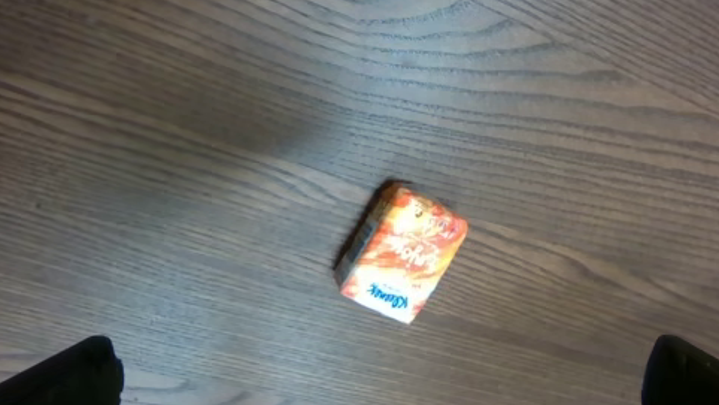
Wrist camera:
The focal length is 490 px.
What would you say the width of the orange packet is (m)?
0.056 meters
